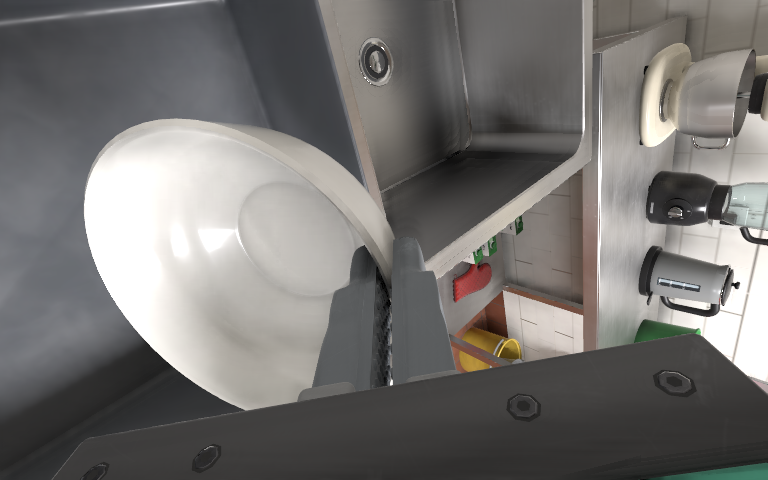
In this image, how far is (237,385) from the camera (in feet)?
0.652

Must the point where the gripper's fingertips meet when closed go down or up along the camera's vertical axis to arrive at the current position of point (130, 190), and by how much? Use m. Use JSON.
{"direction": "up", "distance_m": 0.030}

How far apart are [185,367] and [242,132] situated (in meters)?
0.141

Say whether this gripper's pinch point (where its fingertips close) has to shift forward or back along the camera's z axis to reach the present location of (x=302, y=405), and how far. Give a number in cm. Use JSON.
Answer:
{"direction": "back", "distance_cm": 8.7}

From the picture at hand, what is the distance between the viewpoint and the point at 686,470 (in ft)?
0.145

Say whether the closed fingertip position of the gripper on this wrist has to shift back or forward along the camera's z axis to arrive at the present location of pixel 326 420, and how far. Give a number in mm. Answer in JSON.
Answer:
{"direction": "back", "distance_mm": 91}

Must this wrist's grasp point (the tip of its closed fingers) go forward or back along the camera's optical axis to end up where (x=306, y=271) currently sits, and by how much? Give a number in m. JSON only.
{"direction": "forward", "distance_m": 0.053}

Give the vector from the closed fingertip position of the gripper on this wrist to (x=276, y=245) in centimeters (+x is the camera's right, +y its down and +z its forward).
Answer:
(-6.1, -0.6, 5.0)

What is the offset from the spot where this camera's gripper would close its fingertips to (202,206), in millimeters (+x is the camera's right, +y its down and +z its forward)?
(-96, -26, 41)

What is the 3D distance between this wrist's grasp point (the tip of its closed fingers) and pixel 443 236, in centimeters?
45.9

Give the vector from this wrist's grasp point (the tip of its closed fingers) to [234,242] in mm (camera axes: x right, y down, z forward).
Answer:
(-86, -8, 56)

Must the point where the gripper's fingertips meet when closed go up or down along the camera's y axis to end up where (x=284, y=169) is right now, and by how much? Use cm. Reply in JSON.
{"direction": "up", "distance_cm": 4.1}

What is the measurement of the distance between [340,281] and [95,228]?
11.2cm

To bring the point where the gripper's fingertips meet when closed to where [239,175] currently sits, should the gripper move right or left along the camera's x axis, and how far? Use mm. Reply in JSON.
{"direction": "left", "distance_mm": 72}

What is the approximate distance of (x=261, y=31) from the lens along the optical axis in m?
0.302

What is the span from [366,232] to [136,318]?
142mm

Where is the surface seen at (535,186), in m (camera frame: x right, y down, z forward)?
(0.286, -0.101, 0.708)

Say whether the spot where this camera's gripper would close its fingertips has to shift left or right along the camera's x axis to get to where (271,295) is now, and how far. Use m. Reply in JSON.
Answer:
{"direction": "left", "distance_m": 0.068}

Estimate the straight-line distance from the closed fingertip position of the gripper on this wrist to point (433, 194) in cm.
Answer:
63.0

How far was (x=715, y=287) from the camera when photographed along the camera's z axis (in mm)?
1151
